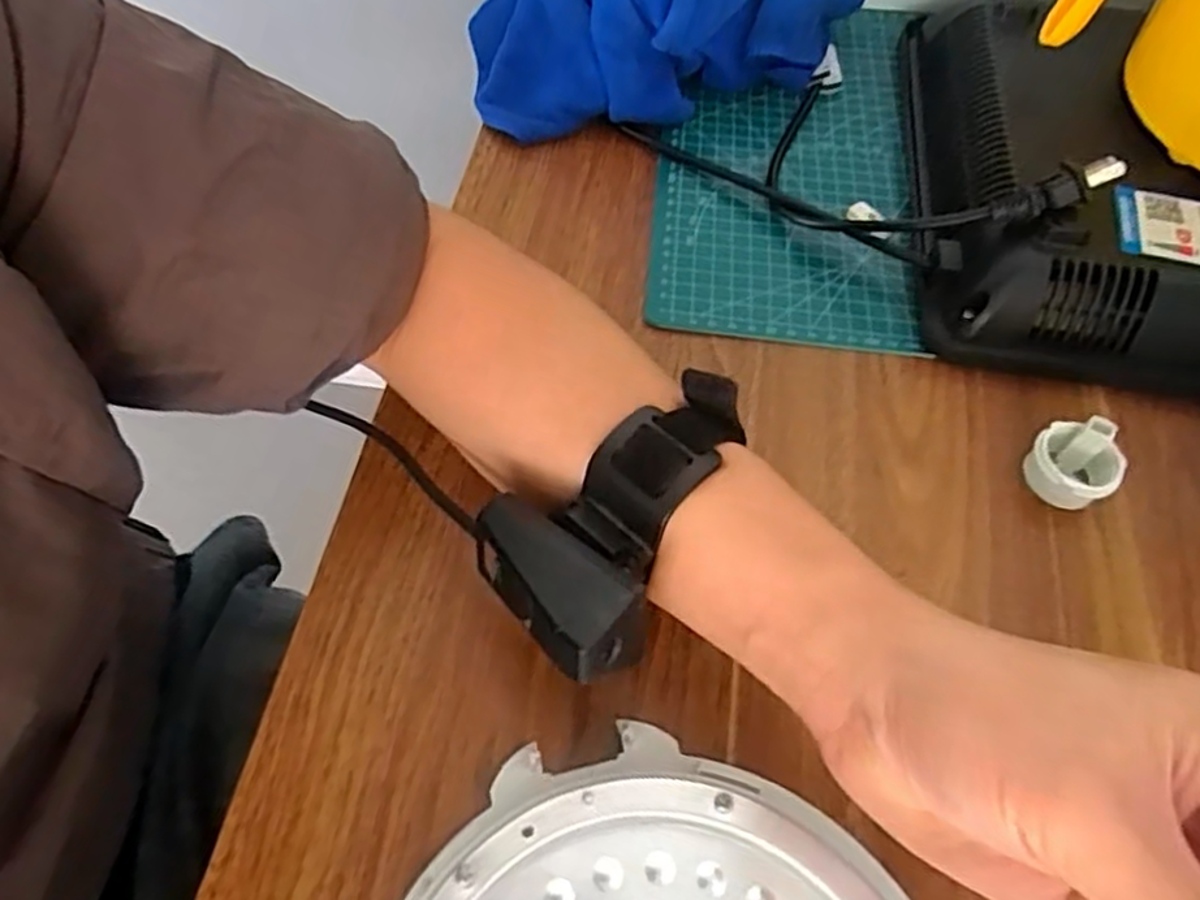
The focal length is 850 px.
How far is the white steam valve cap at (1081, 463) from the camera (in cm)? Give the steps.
Endpoints: (1021, 463), (1127, 463)
True span ~ 4.7 cm
Span in the image = 1127 - 1021 = 106 px
Distance = focal length * true span / span in the image = 850 * 4.7 / 106 = 37.7 cm
